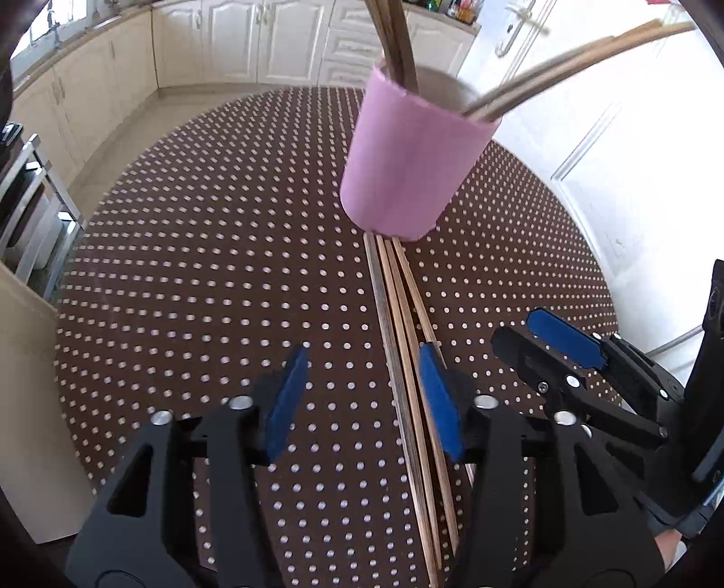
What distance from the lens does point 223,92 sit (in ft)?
3.935

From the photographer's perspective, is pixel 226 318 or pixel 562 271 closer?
pixel 226 318

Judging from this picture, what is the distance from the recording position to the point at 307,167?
21.7cm

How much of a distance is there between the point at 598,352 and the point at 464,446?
0.107m

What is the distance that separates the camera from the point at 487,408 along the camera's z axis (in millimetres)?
72

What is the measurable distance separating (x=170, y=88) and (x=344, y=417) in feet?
6.380

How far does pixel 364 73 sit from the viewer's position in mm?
1221

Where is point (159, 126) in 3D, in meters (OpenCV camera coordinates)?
(-1.029, -0.769, 0.998)

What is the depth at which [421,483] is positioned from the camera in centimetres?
12.9

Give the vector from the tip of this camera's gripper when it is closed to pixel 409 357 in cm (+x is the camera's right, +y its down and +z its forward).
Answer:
(2.8, 1.2, 3.3)

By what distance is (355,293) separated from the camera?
178mm

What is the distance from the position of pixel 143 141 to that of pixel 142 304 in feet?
4.579

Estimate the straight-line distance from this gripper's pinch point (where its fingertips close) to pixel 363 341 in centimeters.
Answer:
3.5

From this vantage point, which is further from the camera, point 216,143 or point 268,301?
point 216,143

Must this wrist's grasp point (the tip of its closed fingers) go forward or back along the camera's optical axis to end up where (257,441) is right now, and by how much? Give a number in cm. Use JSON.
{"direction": "back", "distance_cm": 6.8}

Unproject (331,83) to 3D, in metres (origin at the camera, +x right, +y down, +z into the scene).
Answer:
(-0.176, -1.072, 1.282)

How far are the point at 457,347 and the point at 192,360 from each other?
0.537 feet

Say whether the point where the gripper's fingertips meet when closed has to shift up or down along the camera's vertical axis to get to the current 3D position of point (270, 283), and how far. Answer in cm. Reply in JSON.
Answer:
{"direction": "up", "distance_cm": 3.2}

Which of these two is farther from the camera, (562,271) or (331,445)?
(562,271)

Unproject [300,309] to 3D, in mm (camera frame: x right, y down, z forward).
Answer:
(-37, 18, 166)

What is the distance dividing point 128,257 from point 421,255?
0.214m

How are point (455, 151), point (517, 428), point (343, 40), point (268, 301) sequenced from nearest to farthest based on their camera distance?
point (517, 428) < point (455, 151) < point (268, 301) < point (343, 40)

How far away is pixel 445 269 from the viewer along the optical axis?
203 mm

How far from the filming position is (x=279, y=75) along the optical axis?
1.217 metres

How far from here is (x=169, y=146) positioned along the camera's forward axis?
0.195m

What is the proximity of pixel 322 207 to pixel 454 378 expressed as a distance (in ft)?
0.505

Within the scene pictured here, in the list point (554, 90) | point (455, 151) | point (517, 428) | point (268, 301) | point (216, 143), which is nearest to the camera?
point (517, 428)
